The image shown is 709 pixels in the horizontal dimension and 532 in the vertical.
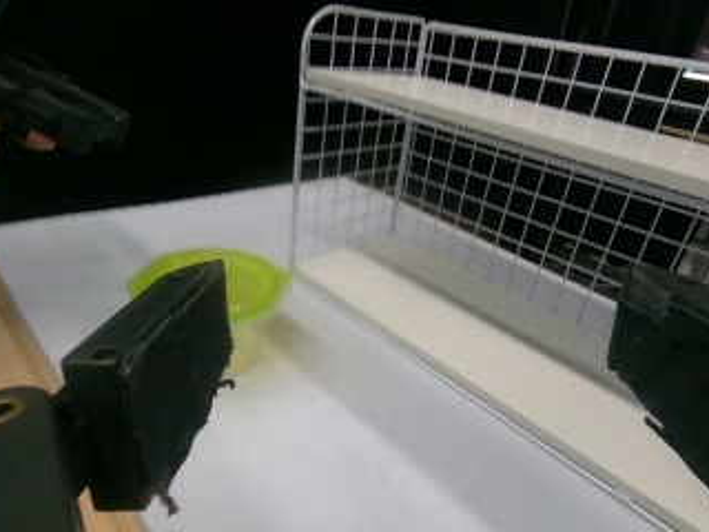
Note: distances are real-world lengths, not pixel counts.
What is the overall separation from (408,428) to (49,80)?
34.0cm

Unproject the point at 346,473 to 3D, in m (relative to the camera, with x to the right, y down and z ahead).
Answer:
(-0.005, 0.126, 0.293)

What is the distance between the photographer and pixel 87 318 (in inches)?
15.69

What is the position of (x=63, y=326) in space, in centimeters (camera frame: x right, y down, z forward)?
(-22.9, 4.8, 38.6)

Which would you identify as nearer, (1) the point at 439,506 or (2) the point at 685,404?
(2) the point at 685,404

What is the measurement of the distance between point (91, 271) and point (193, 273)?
43.0 centimetres

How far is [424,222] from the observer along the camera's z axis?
2.185ft

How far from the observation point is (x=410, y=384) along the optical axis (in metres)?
0.372

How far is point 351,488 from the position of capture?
28.4 centimetres

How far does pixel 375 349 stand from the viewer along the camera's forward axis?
0.407 metres

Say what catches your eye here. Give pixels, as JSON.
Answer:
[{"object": "bowl", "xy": [233, 280]}]

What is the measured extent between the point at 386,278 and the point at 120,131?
26.8 cm

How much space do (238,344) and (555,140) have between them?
0.902 feet

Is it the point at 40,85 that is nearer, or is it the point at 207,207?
the point at 40,85

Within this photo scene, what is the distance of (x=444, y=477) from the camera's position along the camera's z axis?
0.975ft

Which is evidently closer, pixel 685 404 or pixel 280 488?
pixel 685 404

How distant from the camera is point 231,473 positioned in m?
0.285

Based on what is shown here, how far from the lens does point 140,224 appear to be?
56.4 cm
